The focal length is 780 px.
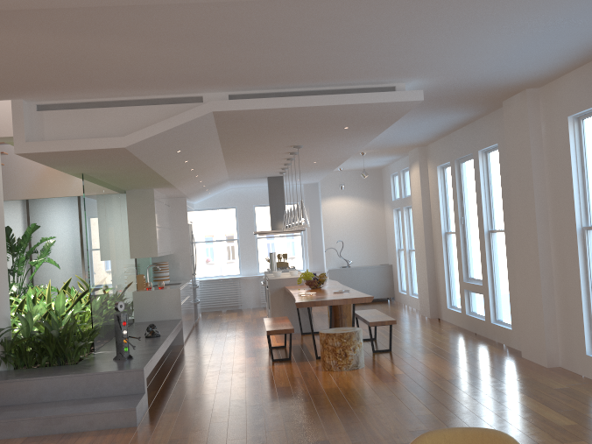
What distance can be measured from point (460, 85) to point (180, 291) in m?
5.77

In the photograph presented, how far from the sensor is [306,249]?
54.1 feet

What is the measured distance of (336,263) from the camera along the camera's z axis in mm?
15971

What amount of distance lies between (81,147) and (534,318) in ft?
15.0

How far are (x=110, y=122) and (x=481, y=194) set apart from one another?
4860 mm

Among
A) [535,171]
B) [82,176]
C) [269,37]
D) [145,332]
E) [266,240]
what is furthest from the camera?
[266,240]

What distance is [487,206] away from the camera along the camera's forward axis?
949 centimetres

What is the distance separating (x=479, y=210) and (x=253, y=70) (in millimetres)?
4693

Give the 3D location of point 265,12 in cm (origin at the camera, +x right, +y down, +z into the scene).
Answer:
(-17, -118, 438)

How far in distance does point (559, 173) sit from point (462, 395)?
2258mm

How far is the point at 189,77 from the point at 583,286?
386cm

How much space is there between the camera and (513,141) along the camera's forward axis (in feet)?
25.9

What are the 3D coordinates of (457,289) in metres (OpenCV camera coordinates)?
(2.34, 0.98, 11.18)

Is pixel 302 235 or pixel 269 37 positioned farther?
pixel 302 235

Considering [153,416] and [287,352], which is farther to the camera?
[287,352]

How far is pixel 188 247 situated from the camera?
13747mm

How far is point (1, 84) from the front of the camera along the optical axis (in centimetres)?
580

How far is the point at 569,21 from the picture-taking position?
16.3 feet

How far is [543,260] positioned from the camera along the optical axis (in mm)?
7431

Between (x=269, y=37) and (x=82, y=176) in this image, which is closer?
(x=269, y=37)

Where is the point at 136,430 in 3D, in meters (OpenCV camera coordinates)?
(-1.26, 1.64, 6.19)

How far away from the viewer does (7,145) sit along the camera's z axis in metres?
11.7

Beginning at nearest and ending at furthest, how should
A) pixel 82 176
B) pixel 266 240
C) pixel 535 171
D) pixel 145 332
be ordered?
pixel 535 171
pixel 82 176
pixel 145 332
pixel 266 240
